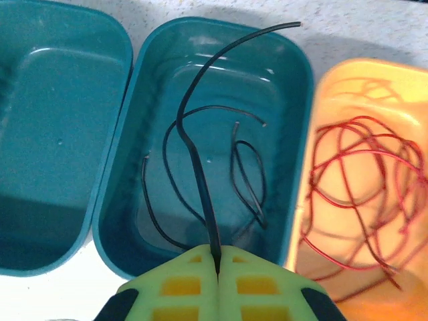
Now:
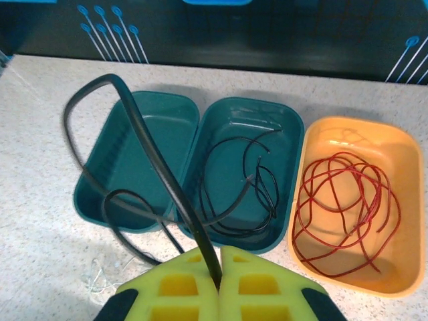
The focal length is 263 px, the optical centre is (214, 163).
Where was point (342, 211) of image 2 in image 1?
[356, 206]
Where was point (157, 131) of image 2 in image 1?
[65, 76]
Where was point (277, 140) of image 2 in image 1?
[265, 96]
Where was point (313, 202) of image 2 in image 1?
[315, 193]
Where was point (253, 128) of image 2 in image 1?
[227, 74]
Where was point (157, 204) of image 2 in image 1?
[74, 203]
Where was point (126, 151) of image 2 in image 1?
[12, 113]
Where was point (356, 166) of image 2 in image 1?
[379, 138]
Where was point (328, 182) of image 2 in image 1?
[337, 162]
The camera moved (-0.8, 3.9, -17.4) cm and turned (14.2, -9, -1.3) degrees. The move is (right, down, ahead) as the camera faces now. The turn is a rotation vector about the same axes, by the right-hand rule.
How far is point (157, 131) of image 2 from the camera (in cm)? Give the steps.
Match in image 1: (65, 76)
Lens distortion: small
Corrected for the turn = (65, 76) rotated by (-14.2, 9, 1.3) degrees = (122, 145)
Disparity in x = 122 - 157 = -35 px
Pixels from centre = 122 - 214 = -92 px
Depth = (focal length * move right - pixels from centre * move ahead) / disparity = (263 * (-0.8) - (-92) * (-17.4)) / (-35) = (-210.4 - 1600.8) / (-35) = -1811.2 / (-35) = 51.7 cm
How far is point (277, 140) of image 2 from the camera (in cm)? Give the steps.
Match in image 1: (265, 96)
Lens distortion: small
Corrected for the turn = (265, 96) rotated by (-14.2, 9, 1.3) degrees = (308, 163)
Disparity in x = 308 - 277 = 31 px
Pixels from centre = 308 - 214 = 94 px
Depth = (focal length * move right - pixels from centre * move ahead) / disparity = (263 * (-0.8) - 94 * (-17.4)) / 31 = (-210.4 - (-1635.6)) / 31 = 1425.2 / 31 = 46.0 cm
